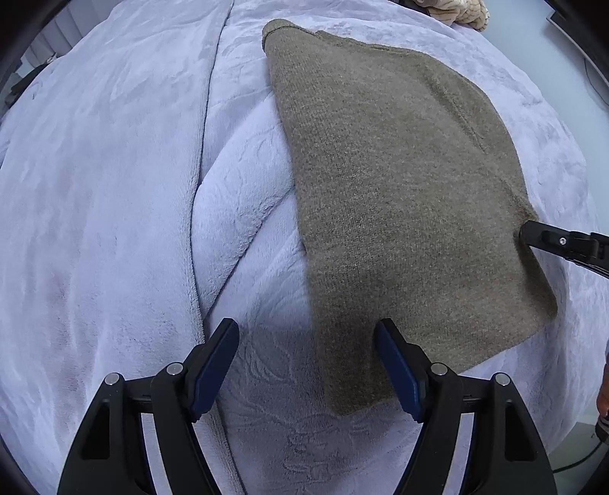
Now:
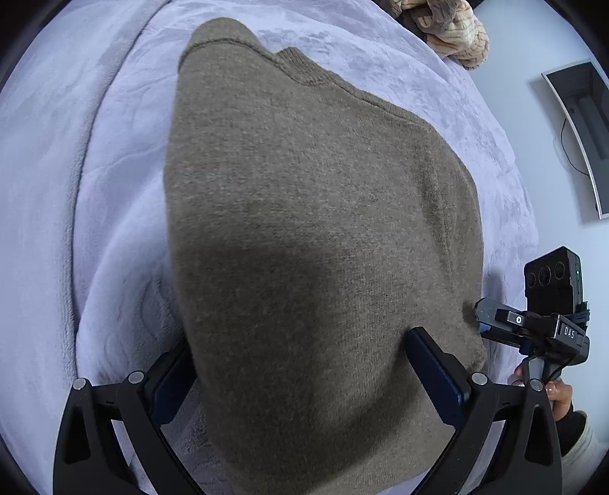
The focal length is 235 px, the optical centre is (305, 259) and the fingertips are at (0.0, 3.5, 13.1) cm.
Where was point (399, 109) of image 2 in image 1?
[398, 48]
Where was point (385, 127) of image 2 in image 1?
[391, 58]
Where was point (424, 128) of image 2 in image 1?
[419, 55]
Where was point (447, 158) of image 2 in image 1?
[444, 69]
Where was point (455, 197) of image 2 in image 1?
[458, 89]
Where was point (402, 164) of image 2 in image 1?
[409, 75]
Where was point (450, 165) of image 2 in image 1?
[447, 72]
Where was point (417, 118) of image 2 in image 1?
[412, 51]
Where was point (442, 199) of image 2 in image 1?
[446, 89]
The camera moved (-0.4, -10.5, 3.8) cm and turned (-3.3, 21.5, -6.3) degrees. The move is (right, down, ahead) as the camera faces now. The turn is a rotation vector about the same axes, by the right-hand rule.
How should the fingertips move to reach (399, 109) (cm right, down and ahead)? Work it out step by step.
Same point in image 1: (398, 48)
Lens distortion: too large to triangulate
Depth ≈ 11.8 cm
Right of the camera ≈ 5.9 cm
Down from the camera ≈ -9.5 cm
From the fingertips = (right, down, depth) − fingertips = (5.9, -9.5, 11.8) − (0.0, 3.5, 13.1) = (5.9, -13.0, -1.3) cm
Is that point where the fingertips would close? no
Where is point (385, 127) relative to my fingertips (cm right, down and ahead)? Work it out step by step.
Same point in image 1: (391, 58)
Lens distortion: too large to triangulate
Depth ≈ 11.4 cm
Right of the camera ≈ 4.6 cm
Down from the camera ≈ -7.6 cm
From the fingertips = (right, down, depth) − fingertips = (4.6, -7.6, 11.4) − (0.0, 3.5, 13.1) = (4.6, -11.1, -1.7) cm
Is that point where the fingertips would close? no
